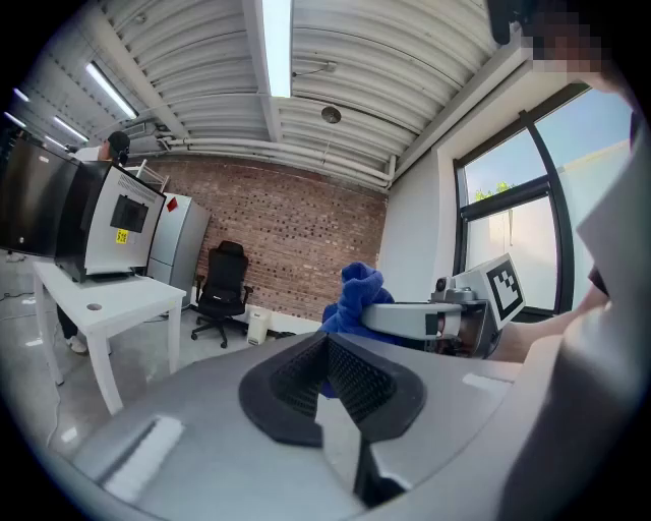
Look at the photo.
[INFO] pixel (224, 265) distance from lens: 1.78 m.
[INFO] the blue cloth located at (354, 299) → pixel (377, 141) length: 2.35 m.
[INFO] pixel (293, 248) distance to camera: 2.14 m.
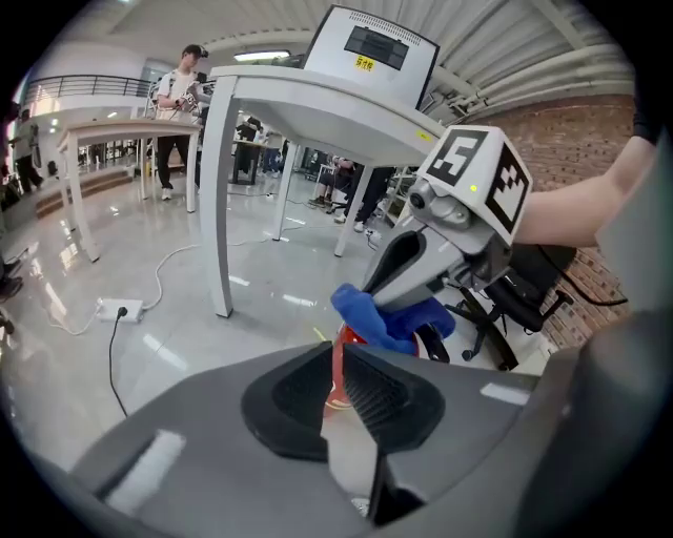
[INFO] the cloth located at (380, 314) distance from lens: 0.15 m.
[INFO] pixel (300, 168) → the cloth located at (380, 314) length: 5.04 m.
[INFO] pixel (442, 132) distance to camera: 0.24 m.
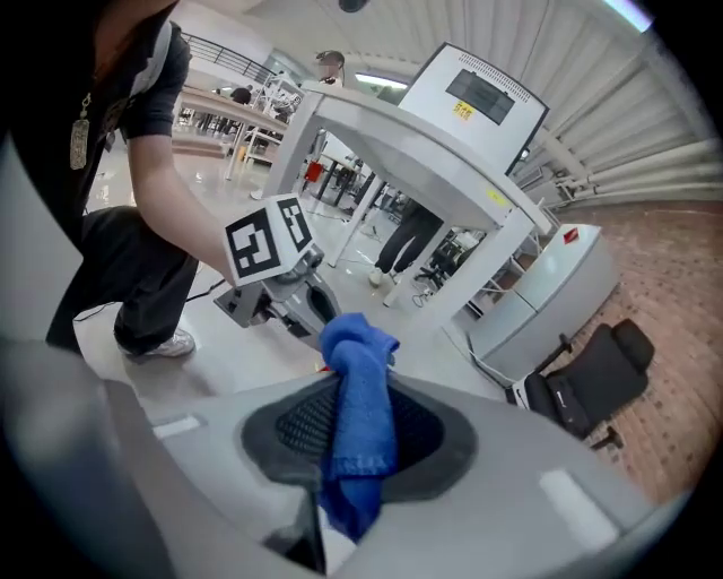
[INFO] pixel (332, 264) distance from lens: 1.24 m.
[INFO] pixel (436, 156) → pixel (223, 290) length: 0.86 m.
[INFO] pixel (223, 290) distance to camera: 0.62 m.
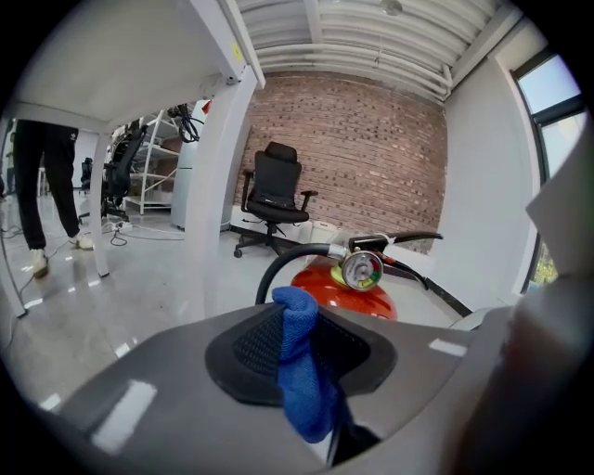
[INFO] the black hose located at (284, 261) distance from lens: 0.16 m.
[INFO] the black hose located at (284, 261) → the pressure gauge located at (361, 269) length: 0.08 m.
[INFO] the pressure gauge located at (361, 269) distance to camera: 0.12 m.
